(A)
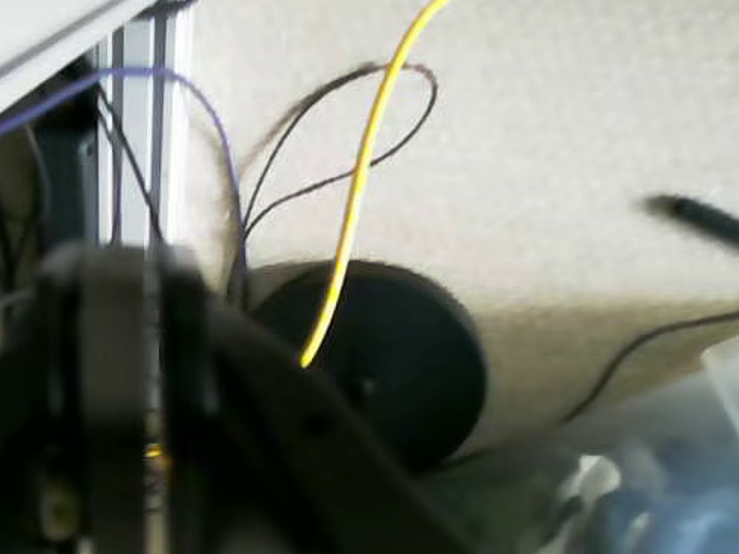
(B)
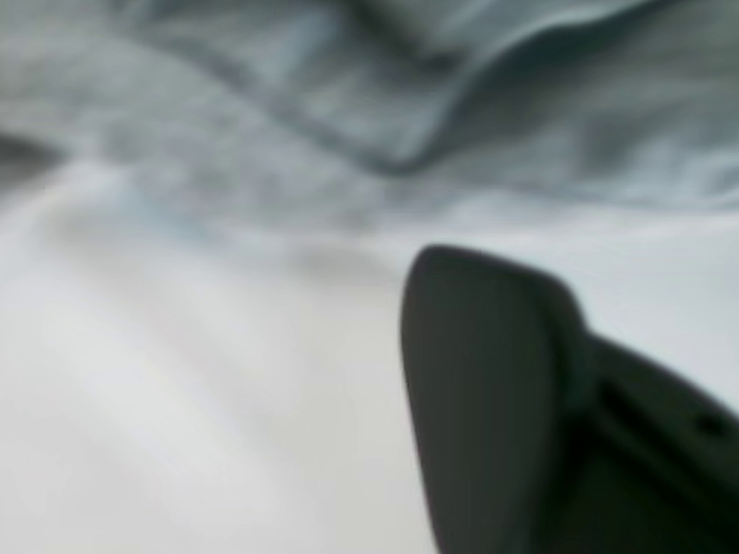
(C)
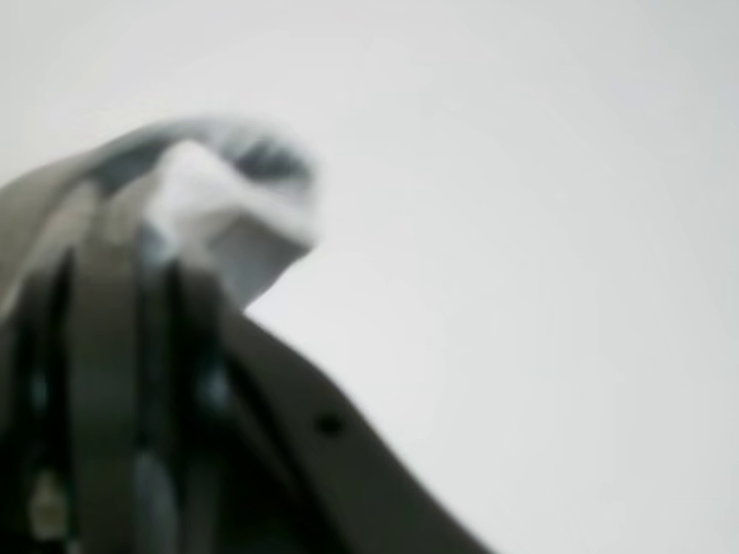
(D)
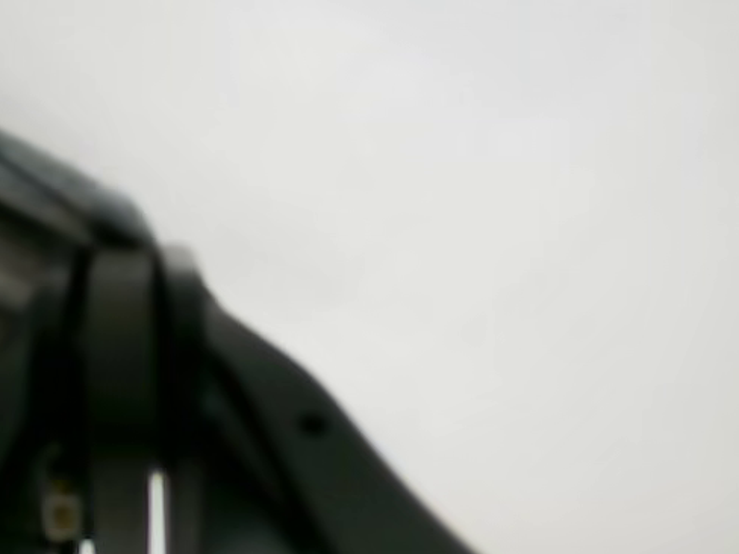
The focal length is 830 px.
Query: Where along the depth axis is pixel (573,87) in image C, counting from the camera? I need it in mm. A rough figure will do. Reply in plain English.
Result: Looks like 470 mm.
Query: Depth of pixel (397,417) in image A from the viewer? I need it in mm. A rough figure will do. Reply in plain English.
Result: I'd say 736 mm.
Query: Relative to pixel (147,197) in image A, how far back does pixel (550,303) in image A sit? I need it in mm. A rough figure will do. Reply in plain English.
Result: Pixel (550,303) in image A sits 118 mm further back.
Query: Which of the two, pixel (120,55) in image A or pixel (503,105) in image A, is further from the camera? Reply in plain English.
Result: Looks like pixel (503,105) in image A.
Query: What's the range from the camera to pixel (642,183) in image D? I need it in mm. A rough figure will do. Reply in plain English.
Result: It's 586 mm away.
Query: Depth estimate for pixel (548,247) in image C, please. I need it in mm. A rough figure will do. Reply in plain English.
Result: About 409 mm from the camera.
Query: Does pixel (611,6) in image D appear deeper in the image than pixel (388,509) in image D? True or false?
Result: true
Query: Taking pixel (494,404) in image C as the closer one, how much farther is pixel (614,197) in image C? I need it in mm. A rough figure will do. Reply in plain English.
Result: Pixel (614,197) in image C sits 71 mm further back.
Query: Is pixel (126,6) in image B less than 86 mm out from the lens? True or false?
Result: false
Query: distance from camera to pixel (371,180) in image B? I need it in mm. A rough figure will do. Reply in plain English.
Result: Its depth is about 138 mm.
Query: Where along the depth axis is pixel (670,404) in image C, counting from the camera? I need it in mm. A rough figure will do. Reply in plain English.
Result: I'd say 372 mm.
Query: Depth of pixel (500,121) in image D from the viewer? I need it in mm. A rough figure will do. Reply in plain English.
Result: Somewhere near 552 mm.
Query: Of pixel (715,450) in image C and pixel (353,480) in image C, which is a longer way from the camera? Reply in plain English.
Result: Pixel (715,450) in image C is the more distant one.
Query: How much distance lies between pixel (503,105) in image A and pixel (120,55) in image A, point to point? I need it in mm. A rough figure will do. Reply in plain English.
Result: It comes to 278 mm.
